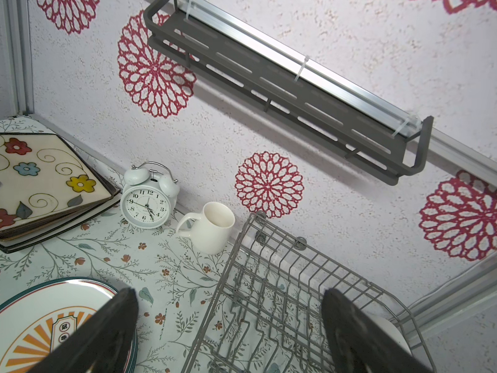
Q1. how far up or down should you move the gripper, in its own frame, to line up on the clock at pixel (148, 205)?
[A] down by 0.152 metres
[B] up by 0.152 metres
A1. A

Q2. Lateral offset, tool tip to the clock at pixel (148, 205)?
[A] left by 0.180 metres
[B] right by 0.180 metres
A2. A

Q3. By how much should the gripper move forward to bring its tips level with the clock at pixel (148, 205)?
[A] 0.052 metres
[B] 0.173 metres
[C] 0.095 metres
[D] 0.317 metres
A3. D

